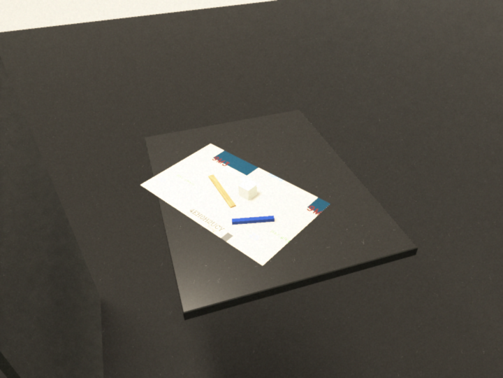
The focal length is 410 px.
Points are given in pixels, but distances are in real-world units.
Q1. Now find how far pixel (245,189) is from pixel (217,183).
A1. 4.3 inches

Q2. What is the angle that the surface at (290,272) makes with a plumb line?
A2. 90 deg

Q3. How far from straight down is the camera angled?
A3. 51 deg

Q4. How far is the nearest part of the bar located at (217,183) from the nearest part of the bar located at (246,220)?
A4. 2.0 inches

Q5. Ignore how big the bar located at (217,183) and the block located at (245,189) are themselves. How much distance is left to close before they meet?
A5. 1.0 inches

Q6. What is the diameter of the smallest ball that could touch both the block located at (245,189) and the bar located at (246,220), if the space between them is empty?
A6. 3.0 inches

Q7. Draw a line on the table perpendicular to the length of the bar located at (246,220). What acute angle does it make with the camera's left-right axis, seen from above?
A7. 86 deg

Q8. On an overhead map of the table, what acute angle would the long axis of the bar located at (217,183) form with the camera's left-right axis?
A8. 63 deg

